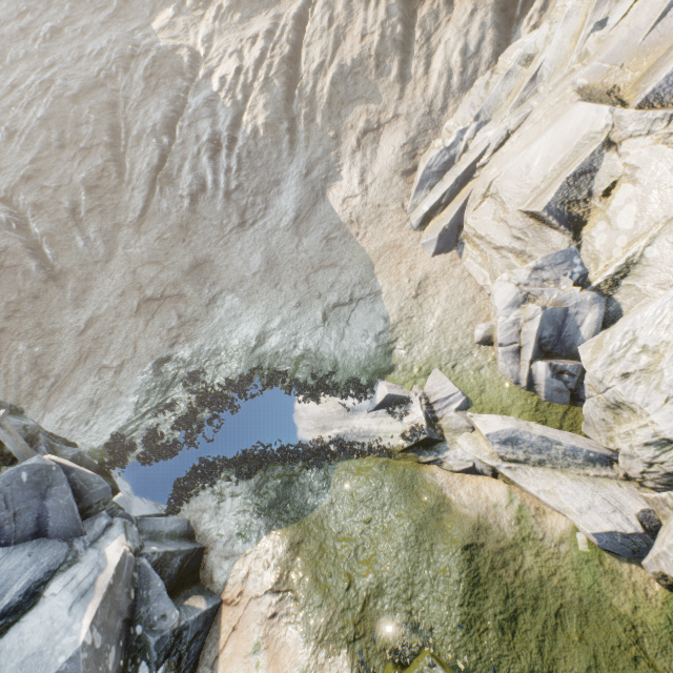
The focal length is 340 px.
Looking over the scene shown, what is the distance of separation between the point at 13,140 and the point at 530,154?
144 feet

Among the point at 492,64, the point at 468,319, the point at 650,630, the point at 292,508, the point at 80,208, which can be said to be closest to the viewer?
the point at 650,630

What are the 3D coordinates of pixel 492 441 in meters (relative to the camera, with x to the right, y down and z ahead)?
(4.81, 3.22, 10.36)

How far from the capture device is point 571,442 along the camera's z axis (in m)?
9.74

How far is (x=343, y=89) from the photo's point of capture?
2478 centimetres

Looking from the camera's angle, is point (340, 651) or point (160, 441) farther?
point (160, 441)

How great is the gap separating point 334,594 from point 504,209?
50.7 ft

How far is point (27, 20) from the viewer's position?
45750 millimetres

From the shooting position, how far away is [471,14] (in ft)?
71.2

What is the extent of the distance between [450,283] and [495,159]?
626 centimetres

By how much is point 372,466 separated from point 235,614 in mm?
5480

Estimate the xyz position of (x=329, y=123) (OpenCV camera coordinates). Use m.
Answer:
(-0.50, -15.51, 24.52)

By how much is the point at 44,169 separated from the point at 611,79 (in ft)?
131

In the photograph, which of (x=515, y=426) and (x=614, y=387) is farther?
(x=515, y=426)

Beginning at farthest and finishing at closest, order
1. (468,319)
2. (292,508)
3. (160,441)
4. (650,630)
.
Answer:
(160,441) > (468,319) > (292,508) > (650,630)

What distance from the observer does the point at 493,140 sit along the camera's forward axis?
16.8 metres

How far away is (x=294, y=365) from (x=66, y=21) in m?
60.0

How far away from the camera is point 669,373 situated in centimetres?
800

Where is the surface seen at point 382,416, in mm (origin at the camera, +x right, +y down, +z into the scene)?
(1781, 3132, 13102)

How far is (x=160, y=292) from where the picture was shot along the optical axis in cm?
2206

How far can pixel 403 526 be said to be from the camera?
9.34m

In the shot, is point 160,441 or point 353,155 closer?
point 160,441

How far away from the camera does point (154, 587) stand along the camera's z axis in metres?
8.75
